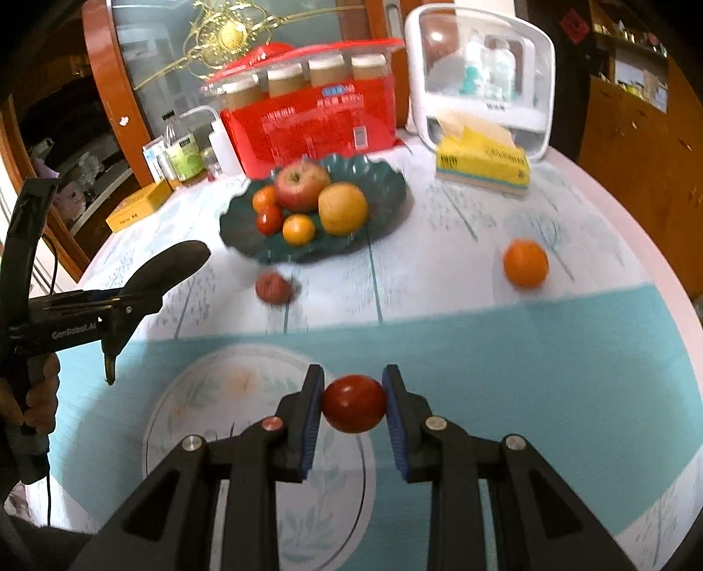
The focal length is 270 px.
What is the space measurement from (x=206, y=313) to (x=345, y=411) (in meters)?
0.212

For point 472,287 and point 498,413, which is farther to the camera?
point 472,287

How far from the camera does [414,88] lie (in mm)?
339

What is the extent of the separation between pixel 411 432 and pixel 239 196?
1.253ft

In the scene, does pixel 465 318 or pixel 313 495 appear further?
pixel 465 318

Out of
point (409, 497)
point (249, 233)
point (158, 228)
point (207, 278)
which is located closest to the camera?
point (409, 497)

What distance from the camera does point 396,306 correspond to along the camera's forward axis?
0.221 m

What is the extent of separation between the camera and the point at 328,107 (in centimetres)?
33.6

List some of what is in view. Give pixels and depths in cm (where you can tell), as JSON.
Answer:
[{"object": "round table", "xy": [615, 228]}, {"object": "small glossy red tomato", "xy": [354, 403], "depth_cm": 9.8}]

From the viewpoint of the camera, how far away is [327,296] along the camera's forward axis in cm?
23.8

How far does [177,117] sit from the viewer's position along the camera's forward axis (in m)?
0.389

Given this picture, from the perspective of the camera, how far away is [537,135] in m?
0.329

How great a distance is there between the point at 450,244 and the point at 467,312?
3.35 inches

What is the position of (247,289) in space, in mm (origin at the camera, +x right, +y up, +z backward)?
(-106, 13, -258)

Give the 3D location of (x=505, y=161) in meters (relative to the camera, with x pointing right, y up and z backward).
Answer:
(0.199, 0.184, -0.274)

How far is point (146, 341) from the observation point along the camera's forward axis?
0.774ft

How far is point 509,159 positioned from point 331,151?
0.286m

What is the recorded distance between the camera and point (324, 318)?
0.223 m
